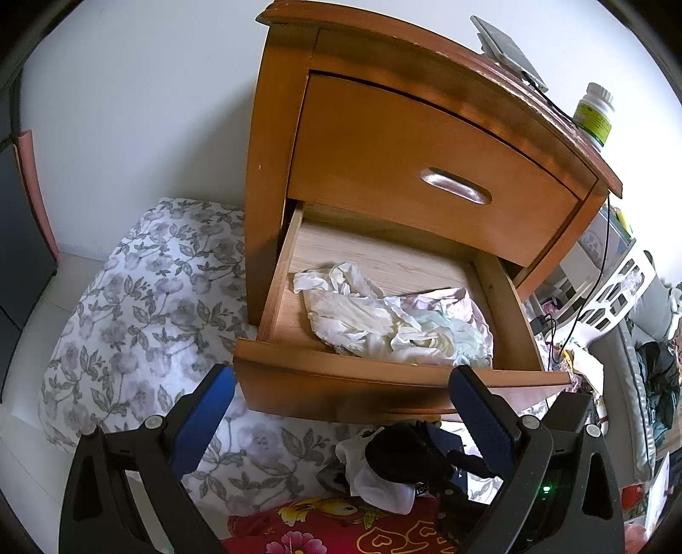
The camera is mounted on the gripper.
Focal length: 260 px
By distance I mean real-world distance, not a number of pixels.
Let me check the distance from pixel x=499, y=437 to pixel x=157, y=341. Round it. about 51 cm
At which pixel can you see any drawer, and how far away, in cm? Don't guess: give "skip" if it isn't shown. x=384, y=384, 18 cm
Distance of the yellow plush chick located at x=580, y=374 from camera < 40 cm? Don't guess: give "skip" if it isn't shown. skip
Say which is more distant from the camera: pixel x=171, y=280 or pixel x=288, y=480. pixel x=171, y=280
